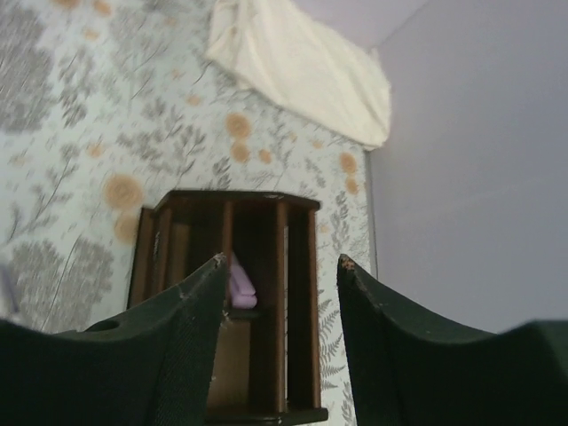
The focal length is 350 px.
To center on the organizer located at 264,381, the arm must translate left.
